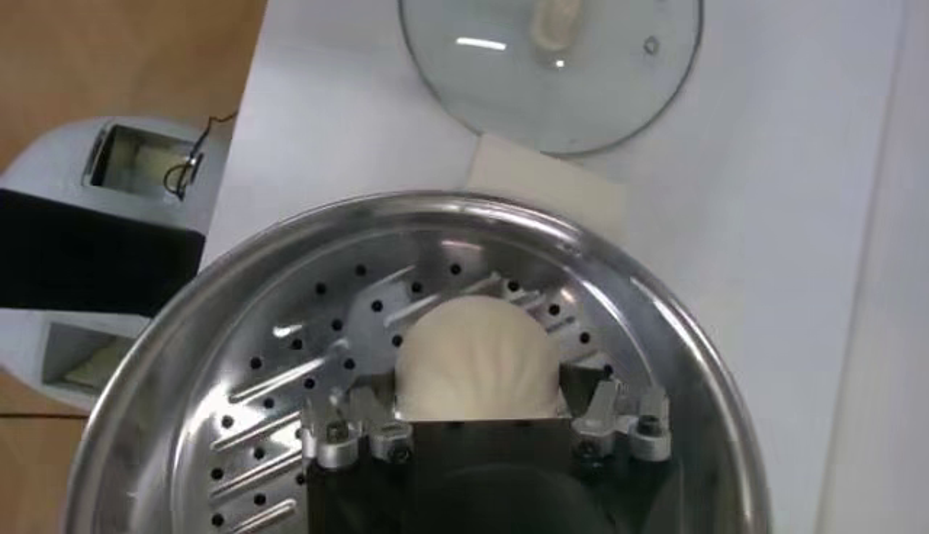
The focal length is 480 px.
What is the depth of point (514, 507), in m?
0.127
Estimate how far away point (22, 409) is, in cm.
110.1
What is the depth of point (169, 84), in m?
1.178
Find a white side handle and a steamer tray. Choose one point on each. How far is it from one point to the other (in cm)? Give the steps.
White side handle: at (543, 182), depth ≈ 22.7 cm
Steamer tray: at (277, 392), depth ≈ 26.8 cm
Gap across the image ≈ 18.0 cm
Depth gap = 26.8 − 22.7 = 4.1 cm
Straight-line distance = √(gap across the image² + depth gap²) = √(18.0² + 4.1²) = 18.5 cm
